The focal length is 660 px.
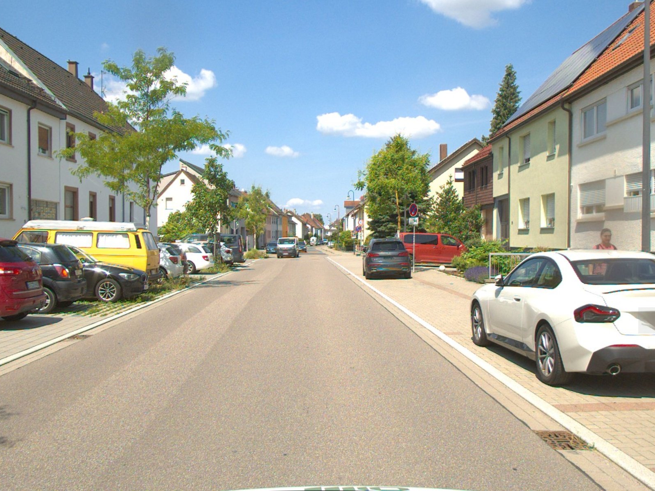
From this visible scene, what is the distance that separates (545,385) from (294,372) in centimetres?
285

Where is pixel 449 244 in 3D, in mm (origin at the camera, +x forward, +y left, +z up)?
(37820, -6978, 43)

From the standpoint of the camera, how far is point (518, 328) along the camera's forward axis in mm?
8333

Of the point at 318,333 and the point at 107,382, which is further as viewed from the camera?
the point at 318,333

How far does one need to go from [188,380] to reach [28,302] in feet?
19.4

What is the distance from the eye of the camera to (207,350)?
947cm

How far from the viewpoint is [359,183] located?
3324cm

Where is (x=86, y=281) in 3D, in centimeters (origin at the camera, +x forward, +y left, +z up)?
(1530, 559, -81)

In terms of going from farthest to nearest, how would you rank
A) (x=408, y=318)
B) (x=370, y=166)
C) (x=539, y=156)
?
1. (x=370, y=166)
2. (x=539, y=156)
3. (x=408, y=318)

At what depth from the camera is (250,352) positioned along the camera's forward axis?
9.21 metres

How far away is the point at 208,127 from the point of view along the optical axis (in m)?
22.7

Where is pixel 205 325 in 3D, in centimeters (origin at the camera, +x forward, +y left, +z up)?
(1248, 231, -143)

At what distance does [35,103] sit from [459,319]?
22252 mm

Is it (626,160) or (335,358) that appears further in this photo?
(626,160)

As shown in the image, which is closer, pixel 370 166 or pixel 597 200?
pixel 597 200

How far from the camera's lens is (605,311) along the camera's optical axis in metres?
6.58

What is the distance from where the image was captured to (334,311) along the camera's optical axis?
1491cm

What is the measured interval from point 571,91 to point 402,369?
2088 centimetres

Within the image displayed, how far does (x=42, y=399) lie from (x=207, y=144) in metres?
15.9

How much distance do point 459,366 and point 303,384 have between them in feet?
7.66

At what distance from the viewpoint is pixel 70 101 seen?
34.5m

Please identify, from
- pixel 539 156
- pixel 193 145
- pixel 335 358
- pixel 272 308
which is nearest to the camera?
pixel 335 358

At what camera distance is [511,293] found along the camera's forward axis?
8.60 meters
